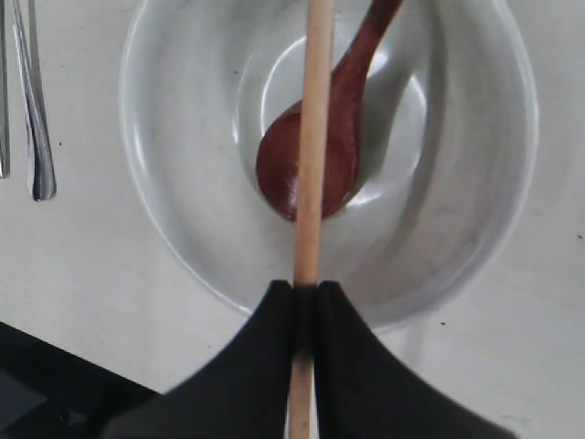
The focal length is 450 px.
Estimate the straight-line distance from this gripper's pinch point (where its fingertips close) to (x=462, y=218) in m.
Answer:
0.063

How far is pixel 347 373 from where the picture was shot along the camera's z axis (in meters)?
0.074

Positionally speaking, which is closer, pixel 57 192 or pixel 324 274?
pixel 324 274

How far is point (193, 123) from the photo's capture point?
0.173 m

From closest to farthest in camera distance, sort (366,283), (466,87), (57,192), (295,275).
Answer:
(295,275)
(466,87)
(366,283)
(57,192)

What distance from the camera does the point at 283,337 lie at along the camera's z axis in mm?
86

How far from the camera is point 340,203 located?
0.579 feet

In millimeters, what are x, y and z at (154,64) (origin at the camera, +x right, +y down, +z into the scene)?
(-47, -46, 153)

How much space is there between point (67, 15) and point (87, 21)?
0.044 ft

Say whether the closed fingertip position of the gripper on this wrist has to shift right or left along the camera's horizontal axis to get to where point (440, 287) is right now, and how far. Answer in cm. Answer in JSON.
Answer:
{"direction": "right", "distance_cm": 4.4}

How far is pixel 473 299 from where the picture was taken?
0.179 metres

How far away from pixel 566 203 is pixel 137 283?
21.1cm

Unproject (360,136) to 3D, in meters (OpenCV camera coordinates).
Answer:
(0.027, -0.025, 0.175)

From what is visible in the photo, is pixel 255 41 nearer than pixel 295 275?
No

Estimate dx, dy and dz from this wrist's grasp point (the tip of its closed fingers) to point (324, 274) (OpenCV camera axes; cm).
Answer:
(1.2, -0.4, 6.2)

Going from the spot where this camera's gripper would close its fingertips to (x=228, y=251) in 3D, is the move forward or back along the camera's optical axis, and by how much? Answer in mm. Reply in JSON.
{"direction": "forward", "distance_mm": 51}

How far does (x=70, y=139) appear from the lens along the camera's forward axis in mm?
247

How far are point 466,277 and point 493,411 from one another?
0.090 m

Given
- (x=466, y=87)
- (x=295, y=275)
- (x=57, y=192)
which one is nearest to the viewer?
(x=295, y=275)

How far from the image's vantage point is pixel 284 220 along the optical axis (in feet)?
0.619

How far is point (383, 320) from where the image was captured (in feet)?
0.492

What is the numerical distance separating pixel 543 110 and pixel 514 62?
54 millimetres

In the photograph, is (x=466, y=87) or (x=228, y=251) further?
(x=228, y=251)

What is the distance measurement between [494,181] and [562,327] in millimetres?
78

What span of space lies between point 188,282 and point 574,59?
7.63 inches

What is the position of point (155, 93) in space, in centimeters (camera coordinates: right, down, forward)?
(-4.8, -3.8, 15.9)

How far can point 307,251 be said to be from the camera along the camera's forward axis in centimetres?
10.7
